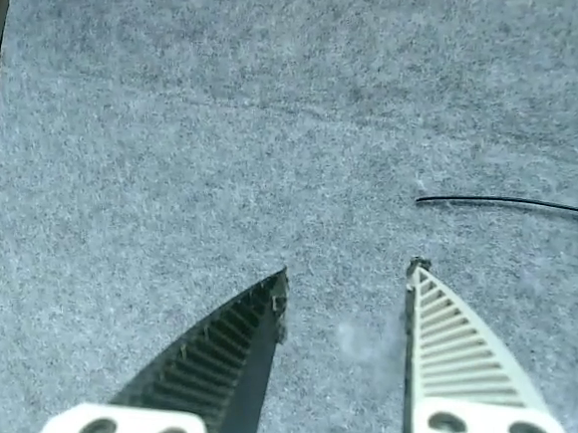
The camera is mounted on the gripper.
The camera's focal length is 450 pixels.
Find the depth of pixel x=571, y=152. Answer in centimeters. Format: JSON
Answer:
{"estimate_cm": 19}
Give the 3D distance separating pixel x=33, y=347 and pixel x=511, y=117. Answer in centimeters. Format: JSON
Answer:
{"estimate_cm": 32}
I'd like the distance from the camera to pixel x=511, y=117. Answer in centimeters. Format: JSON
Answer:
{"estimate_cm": 20}
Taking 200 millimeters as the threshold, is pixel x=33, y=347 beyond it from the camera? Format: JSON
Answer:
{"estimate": true}
